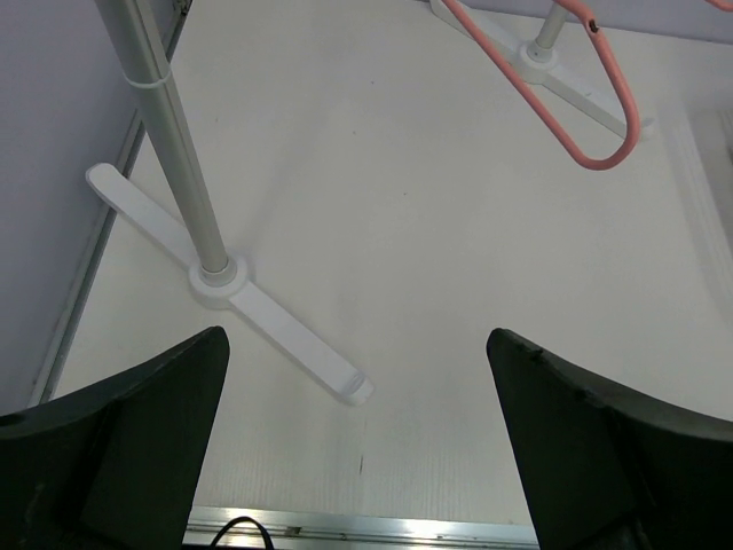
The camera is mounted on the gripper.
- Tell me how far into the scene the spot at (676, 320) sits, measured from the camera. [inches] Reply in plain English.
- The distance from the camera to the spot at (676, 320) comes out to 19.4 inches.
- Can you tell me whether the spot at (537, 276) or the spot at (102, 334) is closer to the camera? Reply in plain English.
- Between the spot at (537, 276) and the spot at (102, 334), the one that comes first in depth is the spot at (102, 334).
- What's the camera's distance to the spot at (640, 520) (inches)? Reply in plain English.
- The distance from the camera to the spot at (640, 520) is 2.8 inches.
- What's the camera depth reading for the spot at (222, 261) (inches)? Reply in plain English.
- The spot at (222, 261) is at a depth of 16.2 inches.
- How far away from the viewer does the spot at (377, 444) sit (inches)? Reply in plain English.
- From where the picture was taken, the spot at (377, 444) is about 16.2 inches away.
